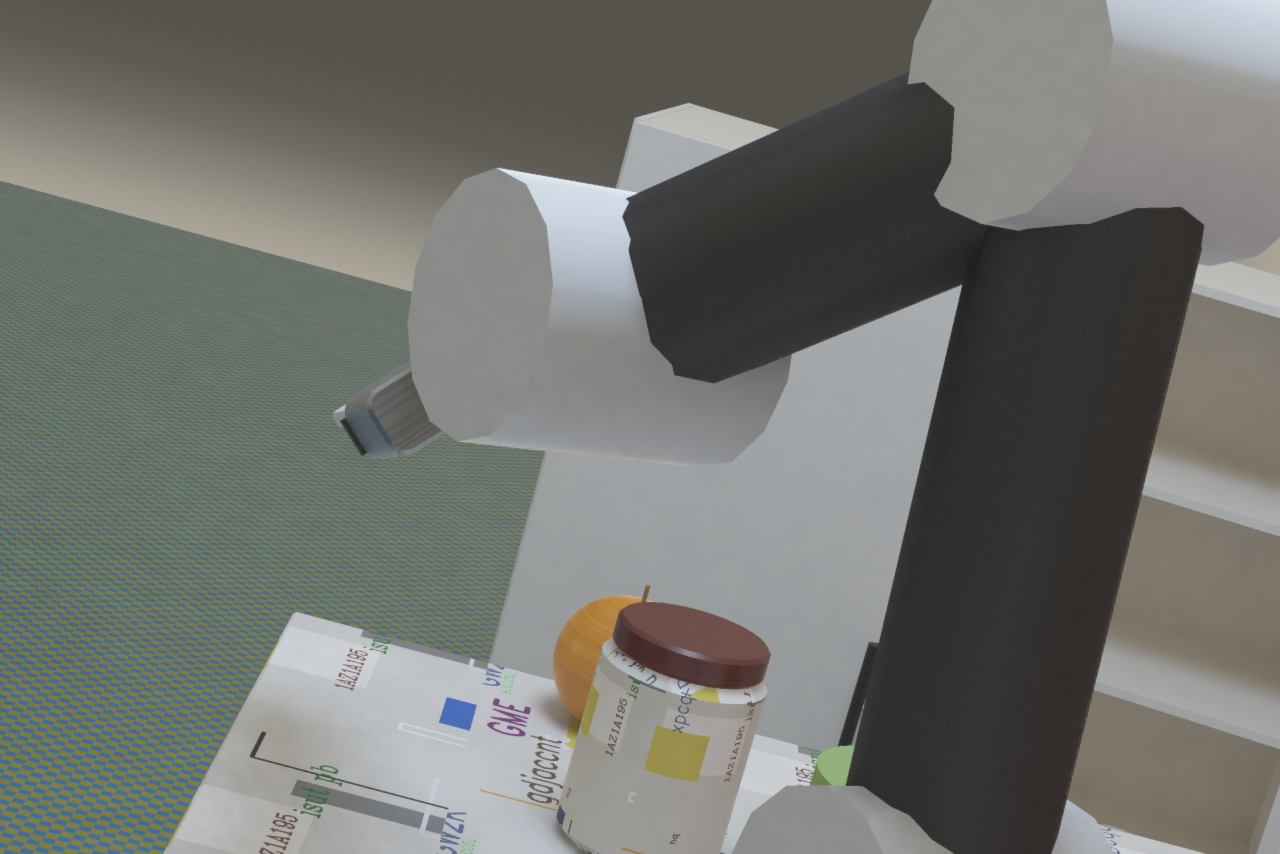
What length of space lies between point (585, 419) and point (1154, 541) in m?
1.618

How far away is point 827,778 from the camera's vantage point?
1324 millimetres

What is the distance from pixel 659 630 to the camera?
1264 mm

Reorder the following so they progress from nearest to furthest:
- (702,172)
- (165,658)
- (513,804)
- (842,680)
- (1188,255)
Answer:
(1188,255) < (702,172) < (513,804) < (842,680) < (165,658)

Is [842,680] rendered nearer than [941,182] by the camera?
No

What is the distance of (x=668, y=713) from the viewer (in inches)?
49.08

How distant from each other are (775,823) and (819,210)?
200 mm

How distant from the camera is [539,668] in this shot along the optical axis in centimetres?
230.7

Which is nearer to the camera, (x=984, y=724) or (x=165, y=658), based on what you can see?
(x=984, y=724)

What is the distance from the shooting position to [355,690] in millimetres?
1409

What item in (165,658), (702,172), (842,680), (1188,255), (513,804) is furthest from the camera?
(165,658)

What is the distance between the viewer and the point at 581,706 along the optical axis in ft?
4.679

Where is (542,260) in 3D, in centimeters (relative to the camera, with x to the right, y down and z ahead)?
(-3.2, -5.4, 88.0)

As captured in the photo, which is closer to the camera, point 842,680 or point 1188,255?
point 1188,255

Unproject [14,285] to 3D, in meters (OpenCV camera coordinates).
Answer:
(-1.118, -0.253, 4.831)

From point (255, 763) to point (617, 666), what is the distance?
0.584ft

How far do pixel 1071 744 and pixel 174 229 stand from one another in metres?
5.000

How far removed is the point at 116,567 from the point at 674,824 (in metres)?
2.320

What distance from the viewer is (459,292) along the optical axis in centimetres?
92.1

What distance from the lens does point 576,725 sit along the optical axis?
1448 millimetres

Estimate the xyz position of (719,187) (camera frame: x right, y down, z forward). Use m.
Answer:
(0.026, -0.079, 0.887)

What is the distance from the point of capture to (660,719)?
1248 mm

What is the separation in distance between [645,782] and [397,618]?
2350mm
